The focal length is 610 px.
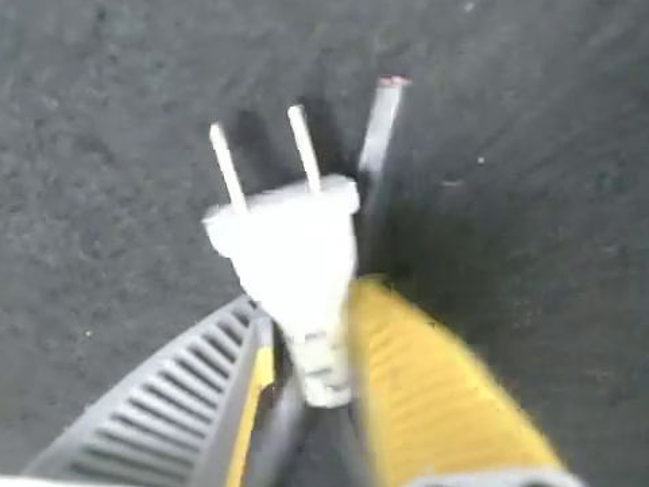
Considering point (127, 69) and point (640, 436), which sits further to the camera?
point (640, 436)

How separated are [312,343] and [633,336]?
0.064 m

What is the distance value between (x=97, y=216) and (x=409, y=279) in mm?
60

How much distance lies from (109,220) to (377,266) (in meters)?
0.050

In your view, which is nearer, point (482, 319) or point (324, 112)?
point (324, 112)

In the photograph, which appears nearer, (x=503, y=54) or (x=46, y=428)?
(x=503, y=54)

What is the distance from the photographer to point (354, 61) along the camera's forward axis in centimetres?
9.7

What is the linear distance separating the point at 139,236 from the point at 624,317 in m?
0.095

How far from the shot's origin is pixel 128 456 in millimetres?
84

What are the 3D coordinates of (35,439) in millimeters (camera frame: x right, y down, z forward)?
(-66, 44, 142)

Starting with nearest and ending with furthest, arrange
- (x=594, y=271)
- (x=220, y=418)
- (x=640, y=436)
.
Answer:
(x=220, y=418) < (x=594, y=271) < (x=640, y=436)

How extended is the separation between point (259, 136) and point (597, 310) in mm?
74

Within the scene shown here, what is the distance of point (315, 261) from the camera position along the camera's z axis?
0.352ft

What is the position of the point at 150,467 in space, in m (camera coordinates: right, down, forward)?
(-0.023, 0.029, 0.083)

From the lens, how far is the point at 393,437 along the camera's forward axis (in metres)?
0.088

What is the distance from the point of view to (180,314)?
123mm

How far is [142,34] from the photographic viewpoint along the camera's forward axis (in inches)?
3.73

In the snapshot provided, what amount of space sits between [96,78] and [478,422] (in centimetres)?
8.0

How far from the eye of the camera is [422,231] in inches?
4.45

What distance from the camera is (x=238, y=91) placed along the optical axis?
10.0 cm

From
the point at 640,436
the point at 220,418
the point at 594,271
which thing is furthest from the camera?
the point at 640,436

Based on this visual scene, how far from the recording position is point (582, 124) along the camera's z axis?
0.102 meters

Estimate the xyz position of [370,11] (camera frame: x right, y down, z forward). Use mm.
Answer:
(7, -36, 93)
